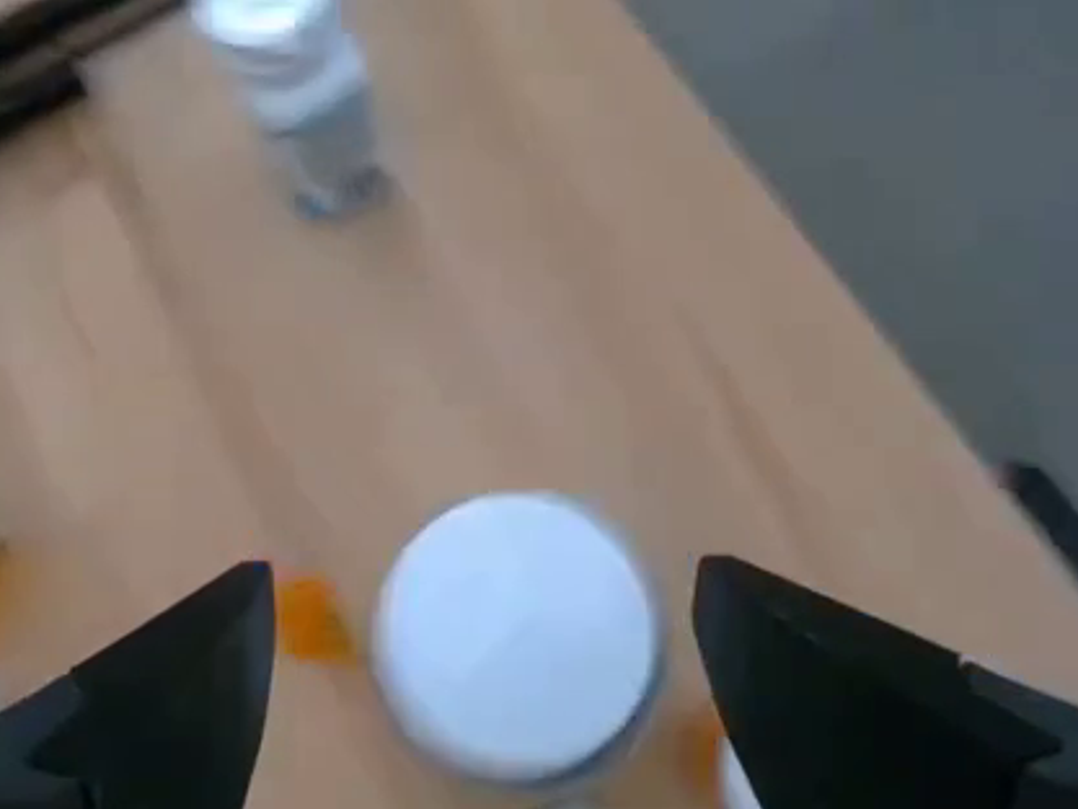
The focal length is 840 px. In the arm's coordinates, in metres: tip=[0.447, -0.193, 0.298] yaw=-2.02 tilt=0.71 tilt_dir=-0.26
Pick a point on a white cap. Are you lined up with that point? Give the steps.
White cap: at (515, 634)
Where the gripper would land, going straight down: (527, 664)
Offset right in the picture: about -0.002 m
Offset up in the picture: about 0.006 m
Picture right, in the arm's axes = (cos(yaw), sin(yaw)) = (cos(-2.02), sin(-2.02)) = (-0.434, -0.901)
Picture up, in the arm's axes = (-sin(yaw), cos(yaw)) = (0.901, -0.434)
Move = offset right * picture right + offset up * picture up = -0.002 * (-0.434, -0.901) + 0.006 * (0.901, -0.434) = (0.006, -0.001) m
Goal = tip + move = (0.447, -0.193) + (0.006, -0.001) = (0.453, -0.194) m
Distance to move = sqrt(0.006^2 + (-0.001)^2) = 0.006 m
Lined up (within 0.02 m)? 0.006 < 0.02, so yes
